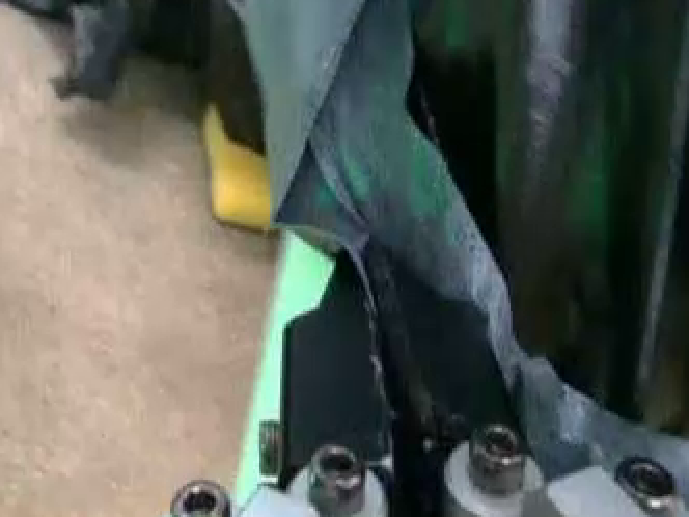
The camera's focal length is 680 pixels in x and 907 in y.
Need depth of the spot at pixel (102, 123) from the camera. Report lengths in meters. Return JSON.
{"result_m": 0.614}
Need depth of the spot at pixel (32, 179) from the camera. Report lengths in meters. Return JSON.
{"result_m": 0.534}
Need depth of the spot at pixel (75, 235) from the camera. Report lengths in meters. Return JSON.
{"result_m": 0.526}
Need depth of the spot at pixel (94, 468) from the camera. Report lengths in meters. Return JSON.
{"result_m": 0.431}
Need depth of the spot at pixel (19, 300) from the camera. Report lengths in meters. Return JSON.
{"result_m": 0.468}
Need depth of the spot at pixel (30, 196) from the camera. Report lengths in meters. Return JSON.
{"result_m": 0.524}
